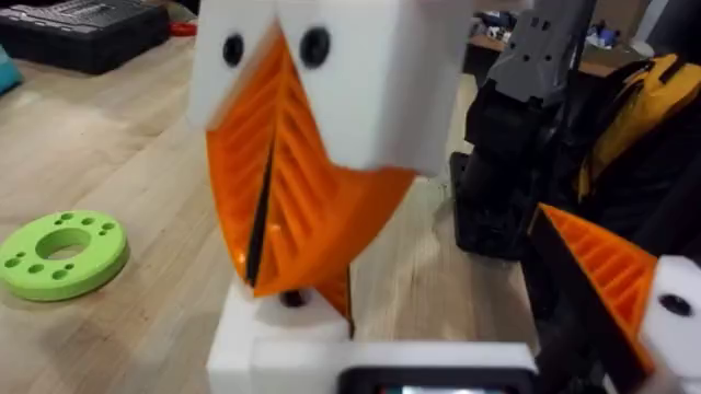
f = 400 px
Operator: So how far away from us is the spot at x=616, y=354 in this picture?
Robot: 11.3 centimetres
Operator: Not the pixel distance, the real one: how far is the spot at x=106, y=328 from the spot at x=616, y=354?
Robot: 31.6 centimetres
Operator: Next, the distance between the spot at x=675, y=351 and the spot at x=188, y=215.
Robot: 38.9 centimetres
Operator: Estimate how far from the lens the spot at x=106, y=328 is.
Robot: 29.4 centimetres
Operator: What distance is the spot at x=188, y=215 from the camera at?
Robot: 40.2 centimetres
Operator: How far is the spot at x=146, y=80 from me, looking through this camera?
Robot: 62.3 centimetres
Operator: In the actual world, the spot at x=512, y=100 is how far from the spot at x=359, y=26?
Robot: 34.6 centimetres
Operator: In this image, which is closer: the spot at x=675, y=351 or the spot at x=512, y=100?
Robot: The spot at x=675, y=351
